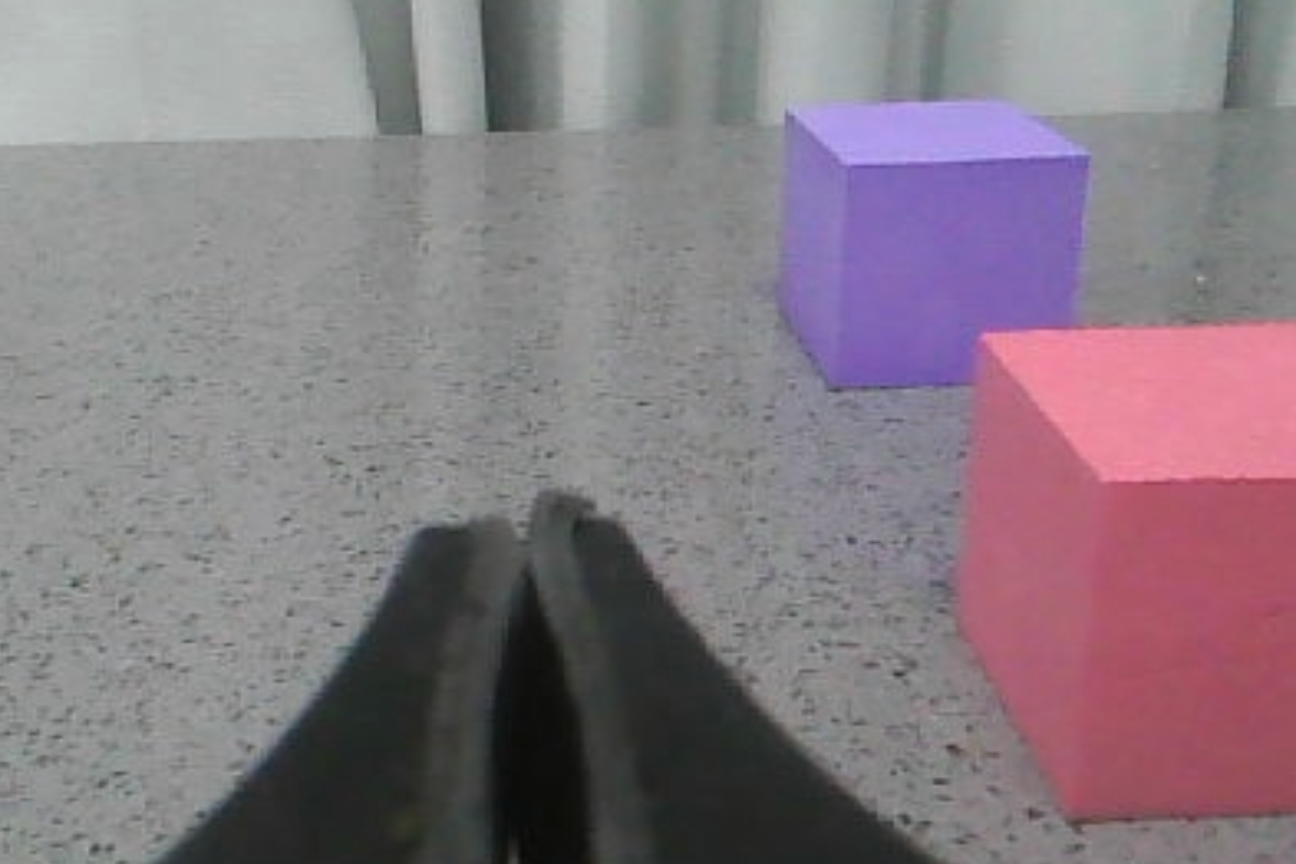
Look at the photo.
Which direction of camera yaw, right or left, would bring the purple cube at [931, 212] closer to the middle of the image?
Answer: right
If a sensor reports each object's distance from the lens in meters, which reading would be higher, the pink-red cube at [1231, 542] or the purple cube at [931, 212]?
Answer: the purple cube
